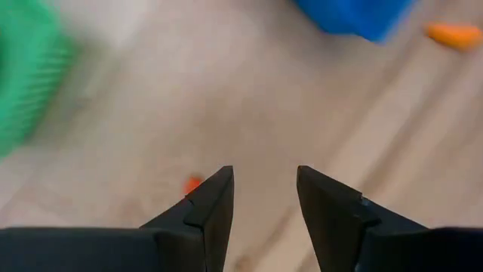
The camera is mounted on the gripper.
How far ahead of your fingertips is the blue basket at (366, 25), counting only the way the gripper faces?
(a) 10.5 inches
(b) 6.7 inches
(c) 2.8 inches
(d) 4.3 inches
(c)
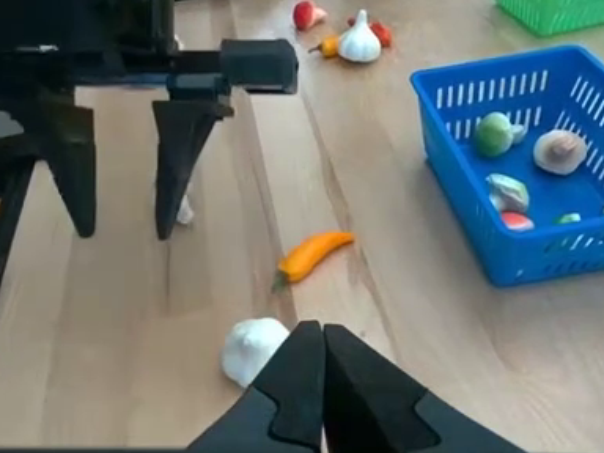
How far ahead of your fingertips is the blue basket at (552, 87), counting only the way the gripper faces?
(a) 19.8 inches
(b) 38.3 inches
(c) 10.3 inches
(c)
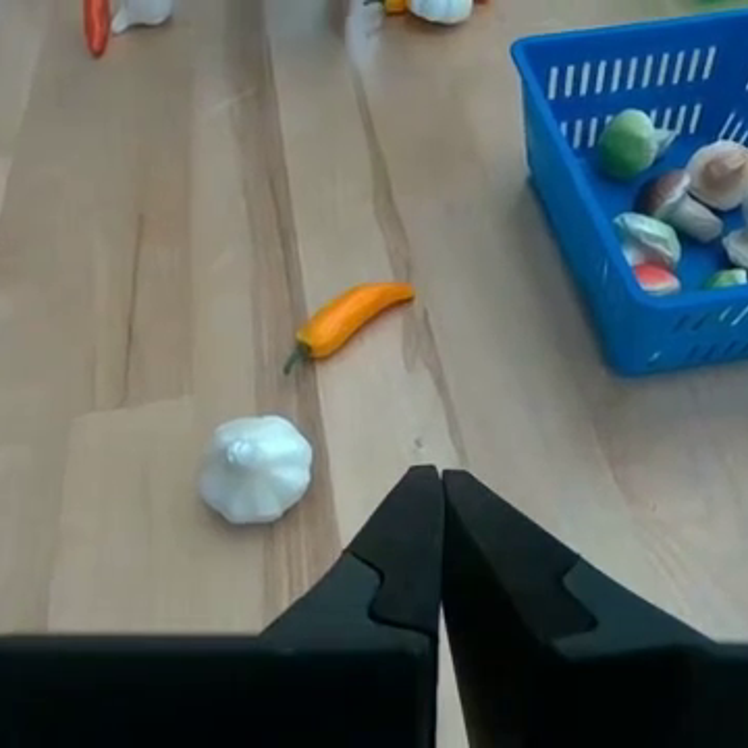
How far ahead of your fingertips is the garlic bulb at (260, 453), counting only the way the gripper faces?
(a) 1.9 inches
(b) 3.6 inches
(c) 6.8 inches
(b)
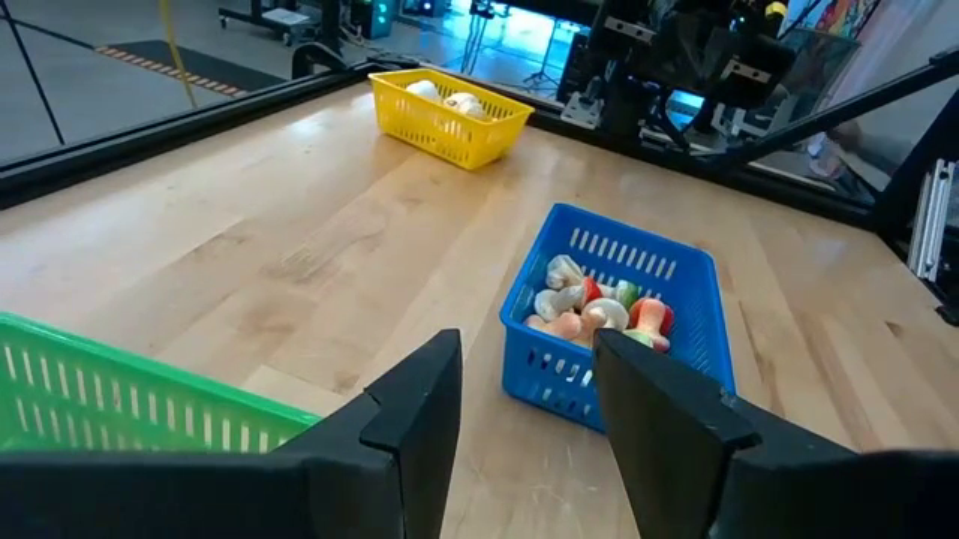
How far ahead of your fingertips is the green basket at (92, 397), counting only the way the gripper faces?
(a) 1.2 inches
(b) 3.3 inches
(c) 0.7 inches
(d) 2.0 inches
(d)
